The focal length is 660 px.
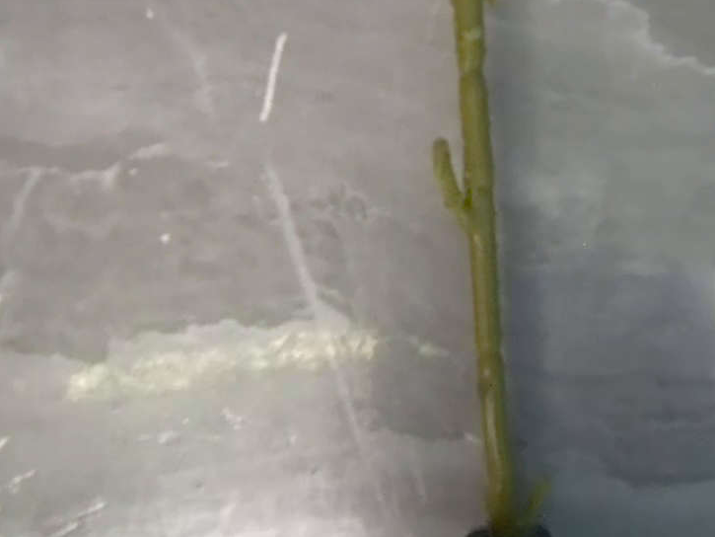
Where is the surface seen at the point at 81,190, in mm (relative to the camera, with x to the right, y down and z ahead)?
(-39, -12, 109)

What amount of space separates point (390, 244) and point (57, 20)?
56mm

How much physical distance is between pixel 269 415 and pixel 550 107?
0.197 ft

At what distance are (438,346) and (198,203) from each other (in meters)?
0.040

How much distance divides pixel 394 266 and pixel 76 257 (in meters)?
0.048

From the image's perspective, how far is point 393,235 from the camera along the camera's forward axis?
0.319ft

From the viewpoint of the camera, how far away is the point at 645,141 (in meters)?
0.084

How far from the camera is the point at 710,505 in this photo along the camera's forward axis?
0.093m

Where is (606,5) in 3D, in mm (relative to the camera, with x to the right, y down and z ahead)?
(33, -33, 82)

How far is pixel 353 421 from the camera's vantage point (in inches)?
4.15

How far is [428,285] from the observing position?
9.7 centimetres

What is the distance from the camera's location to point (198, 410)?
11.2cm

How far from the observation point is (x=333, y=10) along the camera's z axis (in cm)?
9.2

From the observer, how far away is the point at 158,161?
0.104 meters

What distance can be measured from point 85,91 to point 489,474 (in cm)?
7.8

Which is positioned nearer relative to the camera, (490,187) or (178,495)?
(490,187)

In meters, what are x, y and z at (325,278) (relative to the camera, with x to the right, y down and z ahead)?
(-0.004, 0.001, 0.101)

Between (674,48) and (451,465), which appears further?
(451,465)

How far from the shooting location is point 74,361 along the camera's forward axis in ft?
0.379

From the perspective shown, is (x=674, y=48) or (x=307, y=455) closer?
(x=674, y=48)
